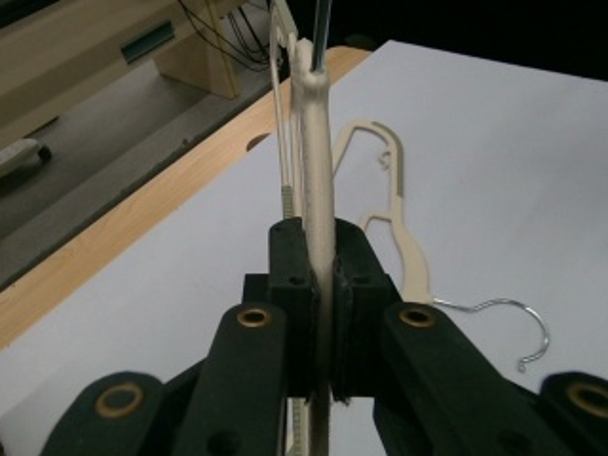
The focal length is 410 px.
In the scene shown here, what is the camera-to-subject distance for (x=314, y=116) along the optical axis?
0.288 feet

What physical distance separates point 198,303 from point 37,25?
119.1 cm

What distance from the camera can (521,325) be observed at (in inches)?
11.78

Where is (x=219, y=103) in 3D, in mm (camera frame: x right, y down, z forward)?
(-363, -531, 1734)

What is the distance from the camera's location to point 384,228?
0.374m

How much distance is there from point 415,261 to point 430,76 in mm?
281

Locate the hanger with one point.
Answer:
[314,143]

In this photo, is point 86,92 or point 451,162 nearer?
point 451,162

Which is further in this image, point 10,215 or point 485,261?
point 10,215

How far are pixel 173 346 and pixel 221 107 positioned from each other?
153.0cm

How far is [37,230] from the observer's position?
4.505 ft

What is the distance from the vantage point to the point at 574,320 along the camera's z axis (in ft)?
0.973

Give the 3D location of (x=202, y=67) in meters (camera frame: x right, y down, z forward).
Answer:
(-0.431, -0.679, 1.709)

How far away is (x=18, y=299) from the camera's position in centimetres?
40.7

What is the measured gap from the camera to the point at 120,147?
1.630 metres

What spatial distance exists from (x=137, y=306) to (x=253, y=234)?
0.124 metres

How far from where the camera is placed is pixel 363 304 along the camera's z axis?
0.261ft
